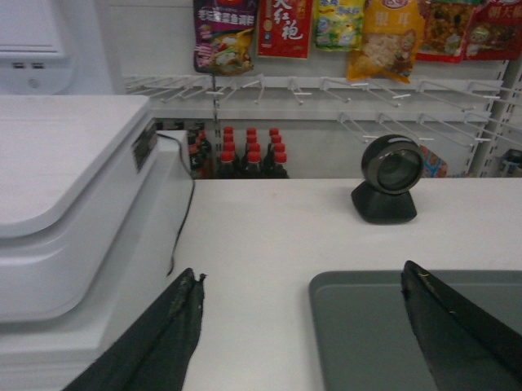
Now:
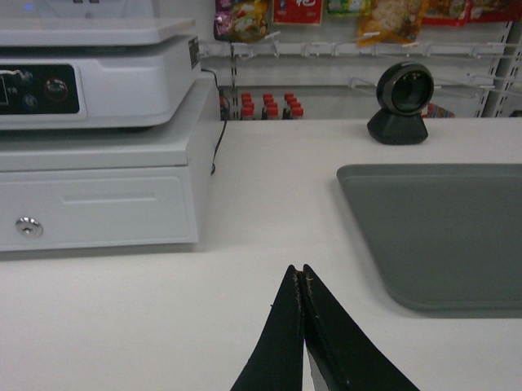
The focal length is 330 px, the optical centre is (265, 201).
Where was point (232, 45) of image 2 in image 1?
[213, 77]
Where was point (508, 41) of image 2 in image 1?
[504, 82]
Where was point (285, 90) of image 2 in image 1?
[271, 123]
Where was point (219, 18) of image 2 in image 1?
[200, 49]
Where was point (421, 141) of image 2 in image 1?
[409, 220]
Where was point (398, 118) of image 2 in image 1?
[384, 196]
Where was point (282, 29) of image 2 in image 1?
[267, 62]
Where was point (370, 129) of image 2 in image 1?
[354, 202]
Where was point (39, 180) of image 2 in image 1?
out of view
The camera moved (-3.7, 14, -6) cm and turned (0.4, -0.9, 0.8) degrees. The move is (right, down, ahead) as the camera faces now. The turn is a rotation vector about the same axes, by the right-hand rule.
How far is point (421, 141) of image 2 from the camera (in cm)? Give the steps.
In image 1: (409, 220)
Lens distortion: small
Without the rotation = (409, 220) rotated by (-0.4, 0.9, -0.8) degrees = (416, 220)
Shift in y = 220 - 141 = 79 px
Pixels from centre = 220 - 201 = 19 px
Depth = (focal length · move down - pixels from centre · move ahead) / shift = (330 · 14 - 19 · (-6)) / 79 = (4620 - (-114)) / 79 = 4734 / 79 = 59.9 cm
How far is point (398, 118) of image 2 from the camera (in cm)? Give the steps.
In image 1: (384, 196)
Lens distortion: small
Without the rotation = (384, 196) rotated by (-0.4, 0.9, -0.8) degrees = (390, 197)
Shift in y = 197 - 118 = 79 px
Pixels from centre = 197 - 201 = -4 px
Depth = (focal length · move down - pixels from centre · move ahead) / shift = (330 · 14 - (-4) · (-6)) / 79 = (4620 - 24) / 79 = 4596 / 79 = 58.2 cm
